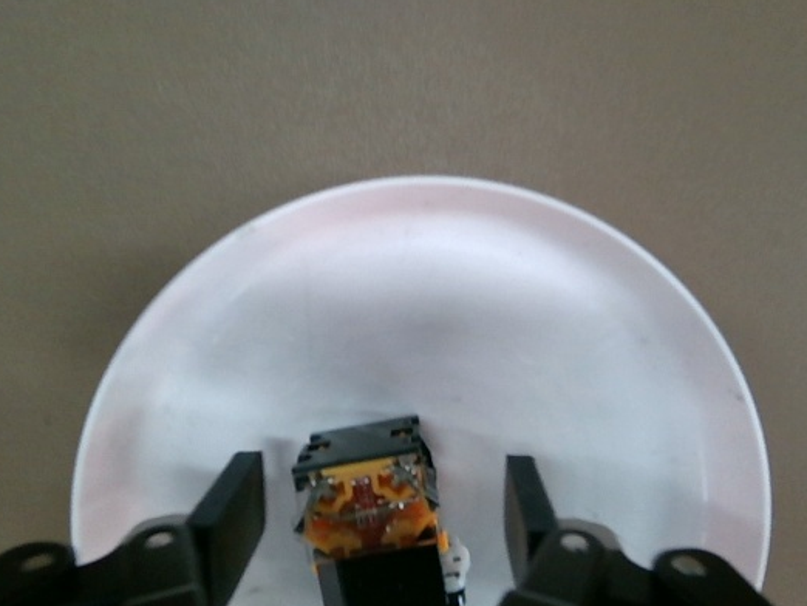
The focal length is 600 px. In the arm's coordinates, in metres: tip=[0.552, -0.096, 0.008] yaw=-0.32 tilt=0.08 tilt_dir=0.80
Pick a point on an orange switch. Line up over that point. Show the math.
Orange switch: at (376, 514)
Going straight down, the gripper lands at: (388, 484)
Error right in the image ≈ -0.003 m
Error up in the image ≈ -0.001 m
Image right, in the arm's axes = (cos(yaw), sin(yaw)) = (cos(-0.32), sin(-0.32)) = (0.949, -0.315)
Image up, in the arm's axes = (-sin(yaw), cos(yaw)) = (0.315, 0.949)
Move = error right · image right + error up · image up = -0.003 · (0.949, -0.315) + (-0.001) · (0.315, 0.949) = (-0.003, 0.000) m
Goal = tip + move = (0.552, -0.096) + (-0.003, 0.000) = (0.549, -0.096) m
Length of the move = √((-0.003)² + 0.000²) = 0.003 m
Lined up before moving (within 0.02 m)? 0.003 < 0.02, so yes
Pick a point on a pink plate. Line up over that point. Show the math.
Pink plate: at (577, 313)
Going straight down, the gripper lands at: (388, 484)
Error right in the image ≈ 0.053 m
Error up in the image ≈ 0.046 m
Image right, in the arm's axes = (cos(yaw), sin(yaw)) = (cos(-0.32), sin(-0.32)) = (0.949, -0.315)
Image up, in the arm's axes = (-sin(yaw), cos(yaw)) = (0.315, 0.949)
Move = error right · image right + error up · image up = 0.053 · (0.949, -0.315) + 0.046 · (0.315, 0.949) = (0.065, 0.027) m
Goal = tip + move = (0.552, -0.096) + (0.065, 0.027) = (0.617, -0.069) m
Length of the move = √(0.065² + 0.027²) = 0.070 m
Lined up before moving (within 0.02 m)? 0.070 ≥ 0.02, so no
